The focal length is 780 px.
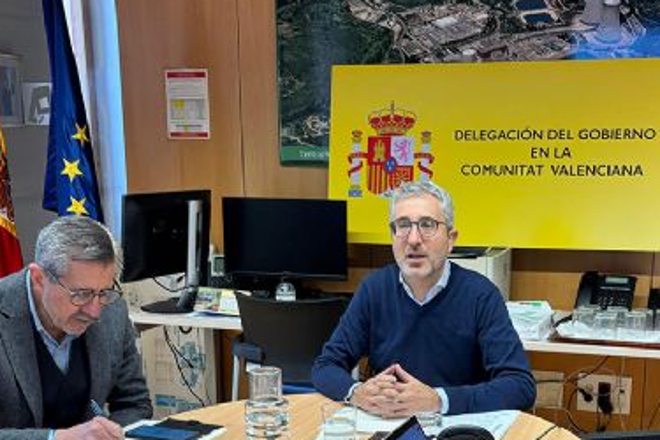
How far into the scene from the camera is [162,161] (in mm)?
4255

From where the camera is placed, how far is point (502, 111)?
3.49m

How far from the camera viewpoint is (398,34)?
372cm

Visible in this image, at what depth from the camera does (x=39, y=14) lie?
530cm

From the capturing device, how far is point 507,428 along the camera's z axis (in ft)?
6.28

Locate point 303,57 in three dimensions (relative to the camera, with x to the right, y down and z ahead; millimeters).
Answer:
(-126, -800, 3900)

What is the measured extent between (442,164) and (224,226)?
1.10 meters

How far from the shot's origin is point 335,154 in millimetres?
3801

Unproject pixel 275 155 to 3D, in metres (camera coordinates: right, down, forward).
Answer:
(-0.28, -0.33, 4.03)

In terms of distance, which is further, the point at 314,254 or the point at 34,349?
the point at 314,254

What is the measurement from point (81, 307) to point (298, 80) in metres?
2.24

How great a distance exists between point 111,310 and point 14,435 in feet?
1.52

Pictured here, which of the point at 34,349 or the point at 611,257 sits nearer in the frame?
the point at 34,349

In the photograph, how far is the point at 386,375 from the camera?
203 centimetres

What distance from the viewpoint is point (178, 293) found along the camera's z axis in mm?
3957

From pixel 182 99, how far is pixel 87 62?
1.81 m

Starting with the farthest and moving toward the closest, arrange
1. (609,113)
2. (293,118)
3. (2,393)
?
(293,118), (609,113), (2,393)

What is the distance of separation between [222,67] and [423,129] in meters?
1.14

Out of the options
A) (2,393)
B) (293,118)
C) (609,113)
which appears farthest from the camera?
(293,118)

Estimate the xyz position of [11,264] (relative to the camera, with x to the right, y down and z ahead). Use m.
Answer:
(-1.65, 0.24, 4.16)

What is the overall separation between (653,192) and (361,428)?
6.45ft

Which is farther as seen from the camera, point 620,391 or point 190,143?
point 190,143

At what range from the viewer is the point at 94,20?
223 inches
